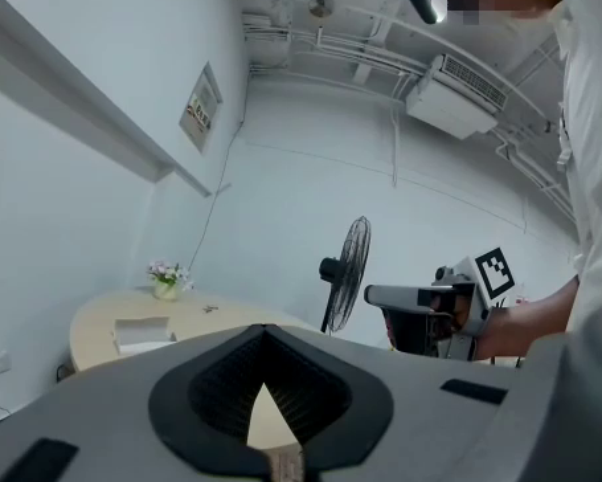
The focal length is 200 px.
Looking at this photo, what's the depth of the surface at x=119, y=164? 70.3 cm
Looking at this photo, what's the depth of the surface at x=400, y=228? 204.2 cm
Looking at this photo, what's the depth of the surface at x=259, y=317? 94.0 cm
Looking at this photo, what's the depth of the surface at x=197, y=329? 60.4 cm
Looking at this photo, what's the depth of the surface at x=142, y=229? 101.6 cm
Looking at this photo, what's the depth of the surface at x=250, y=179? 184.0 cm
